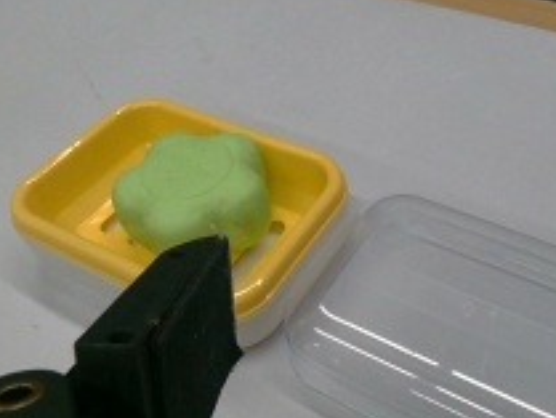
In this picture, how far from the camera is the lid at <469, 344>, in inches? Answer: 8.6in
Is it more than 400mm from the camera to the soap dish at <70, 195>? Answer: No
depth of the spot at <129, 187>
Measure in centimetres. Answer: 24.6cm
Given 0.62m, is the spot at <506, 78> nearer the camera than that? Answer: Yes
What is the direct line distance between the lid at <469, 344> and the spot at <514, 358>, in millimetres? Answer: 18mm
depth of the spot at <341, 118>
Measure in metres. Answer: 0.332m
